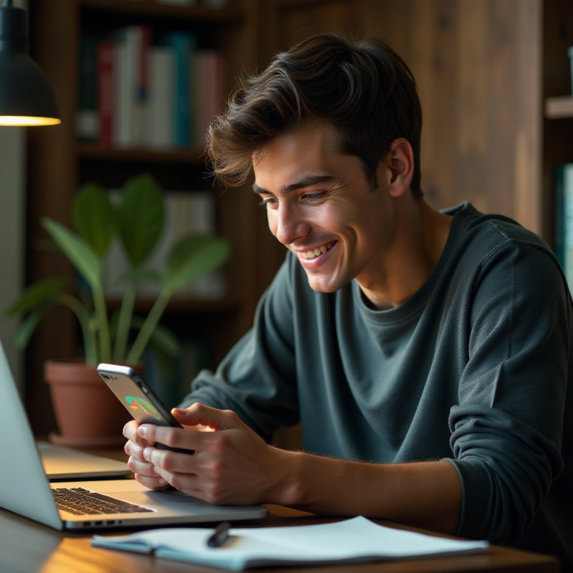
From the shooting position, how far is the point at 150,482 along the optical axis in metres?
1.20

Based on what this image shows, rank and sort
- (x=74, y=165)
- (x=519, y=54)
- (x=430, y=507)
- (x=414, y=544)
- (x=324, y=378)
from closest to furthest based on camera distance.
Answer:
(x=414, y=544) < (x=430, y=507) < (x=324, y=378) < (x=519, y=54) < (x=74, y=165)

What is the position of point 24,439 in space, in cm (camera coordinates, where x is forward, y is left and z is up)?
(103, 29, -17)

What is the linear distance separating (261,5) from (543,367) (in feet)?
6.39

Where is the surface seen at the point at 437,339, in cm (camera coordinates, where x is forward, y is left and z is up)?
(144, -23, -8)

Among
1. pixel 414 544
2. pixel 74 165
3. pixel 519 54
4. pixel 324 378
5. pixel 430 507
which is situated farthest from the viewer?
pixel 74 165

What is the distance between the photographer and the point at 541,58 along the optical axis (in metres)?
2.17

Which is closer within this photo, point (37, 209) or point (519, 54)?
point (519, 54)

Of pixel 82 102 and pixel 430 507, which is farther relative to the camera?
pixel 82 102

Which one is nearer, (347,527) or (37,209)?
(347,527)

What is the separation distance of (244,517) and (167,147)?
1958 mm

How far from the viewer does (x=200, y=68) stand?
2.88 metres

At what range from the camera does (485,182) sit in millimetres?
2357

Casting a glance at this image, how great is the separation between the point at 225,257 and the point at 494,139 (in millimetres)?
741

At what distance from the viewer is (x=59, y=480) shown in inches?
52.8

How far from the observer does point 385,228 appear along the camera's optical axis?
1.53m

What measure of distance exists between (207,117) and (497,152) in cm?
97

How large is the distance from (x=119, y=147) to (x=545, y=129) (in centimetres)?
123

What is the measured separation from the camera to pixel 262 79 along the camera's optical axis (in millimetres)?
1466

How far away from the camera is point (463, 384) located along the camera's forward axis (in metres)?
1.28

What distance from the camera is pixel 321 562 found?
85cm

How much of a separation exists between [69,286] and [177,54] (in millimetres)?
780

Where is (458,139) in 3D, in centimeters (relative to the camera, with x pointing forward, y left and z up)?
(243, -44, 38)
